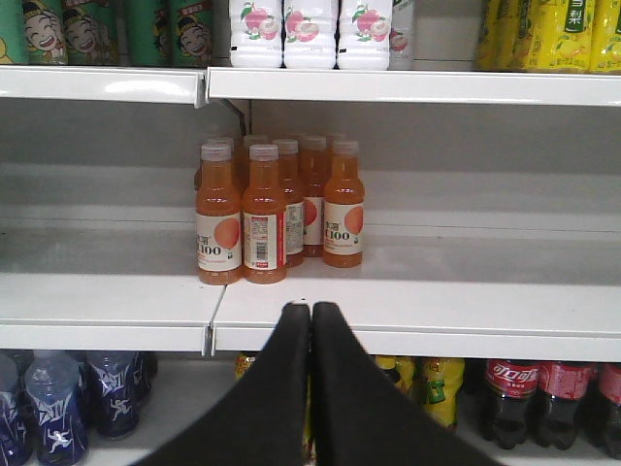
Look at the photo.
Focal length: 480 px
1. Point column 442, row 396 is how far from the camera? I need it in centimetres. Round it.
About 77 cm.
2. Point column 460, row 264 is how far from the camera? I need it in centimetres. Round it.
About 78 cm.
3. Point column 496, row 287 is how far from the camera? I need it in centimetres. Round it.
About 70 cm.
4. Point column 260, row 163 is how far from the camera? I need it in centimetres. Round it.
About 66 cm.
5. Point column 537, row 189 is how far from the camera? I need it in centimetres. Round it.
About 88 cm.
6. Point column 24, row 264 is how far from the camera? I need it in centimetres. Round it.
About 74 cm.
